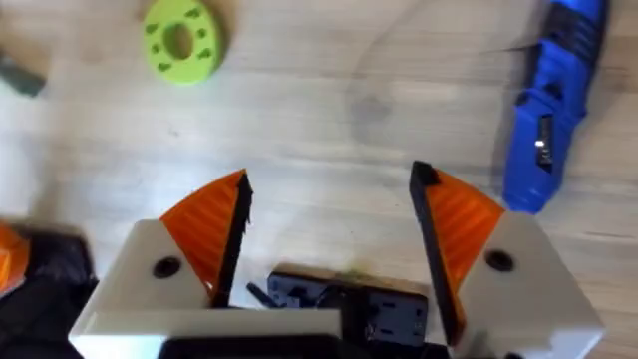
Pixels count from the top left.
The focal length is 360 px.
Input: camera to the blue screwdriver at pixel (553, 100) distance pls
(Unit: meters)
Output: 0.307
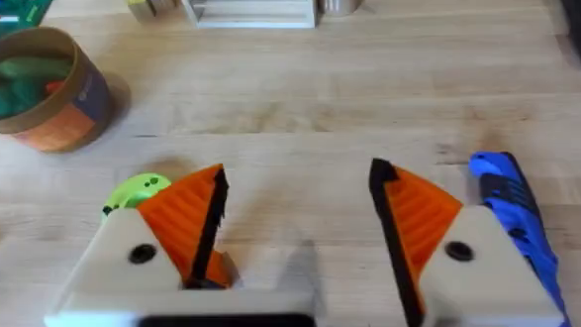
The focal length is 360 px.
Input: camera to pixel (108, 119) distance pls
(Unit: meters)
Output: 0.488
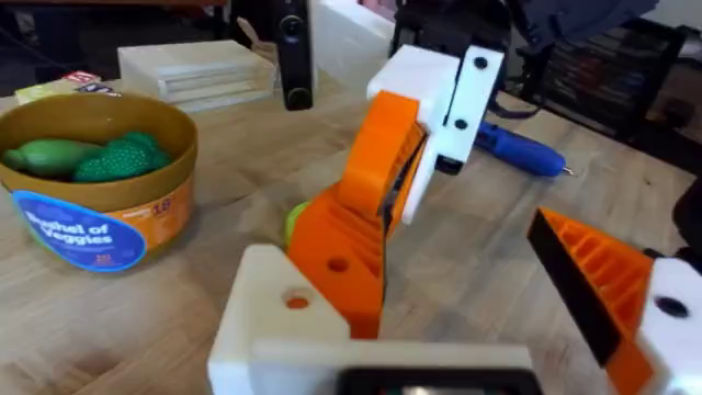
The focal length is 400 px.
Input: camera to pixel (456, 179) distance pls
(Unit: meters)
Output: 0.573
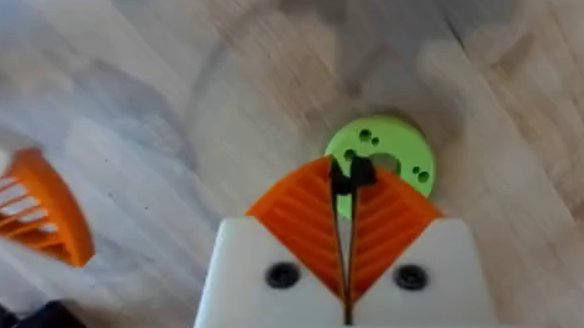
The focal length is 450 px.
Input: camera to pixel (178, 93) distance pls
(Unit: meters)
Output: 0.359
